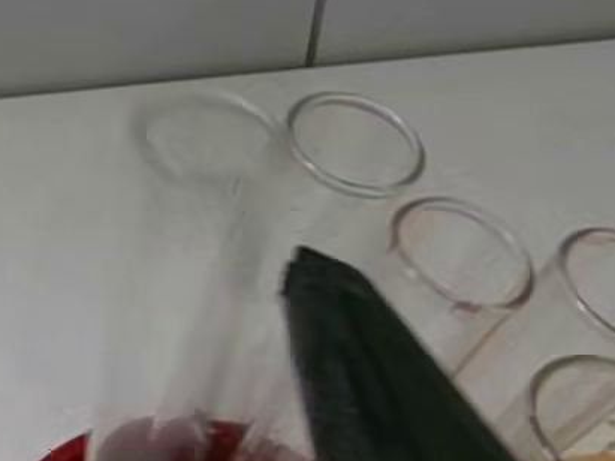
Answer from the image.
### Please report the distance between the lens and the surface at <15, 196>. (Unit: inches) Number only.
13.1

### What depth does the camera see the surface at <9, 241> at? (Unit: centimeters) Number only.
32.3

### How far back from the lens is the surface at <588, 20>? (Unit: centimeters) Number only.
39.5

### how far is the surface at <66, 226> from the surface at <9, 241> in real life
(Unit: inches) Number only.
0.8

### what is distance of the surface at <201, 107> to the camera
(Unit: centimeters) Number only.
36.1

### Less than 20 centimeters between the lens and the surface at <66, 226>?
no

